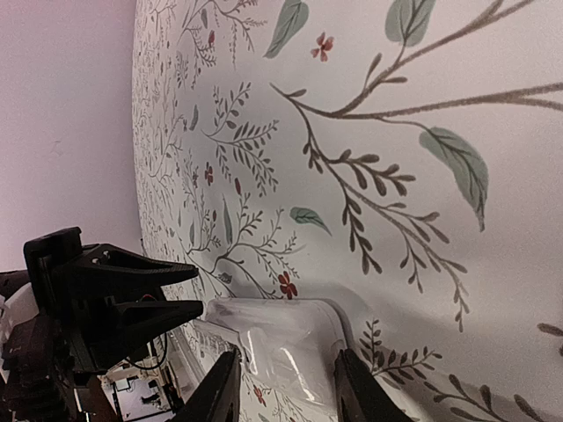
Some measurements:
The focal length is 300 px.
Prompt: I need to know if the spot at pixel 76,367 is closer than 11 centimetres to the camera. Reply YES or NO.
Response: NO.

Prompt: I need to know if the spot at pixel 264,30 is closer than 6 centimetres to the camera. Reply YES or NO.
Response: NO.

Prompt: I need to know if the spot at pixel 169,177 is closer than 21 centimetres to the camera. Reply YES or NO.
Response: NO.

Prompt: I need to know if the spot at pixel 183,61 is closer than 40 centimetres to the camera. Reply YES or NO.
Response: YES.

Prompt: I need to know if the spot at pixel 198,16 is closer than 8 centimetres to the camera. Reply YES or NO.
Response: NO.

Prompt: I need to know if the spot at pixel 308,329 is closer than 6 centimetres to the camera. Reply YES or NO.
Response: NO.

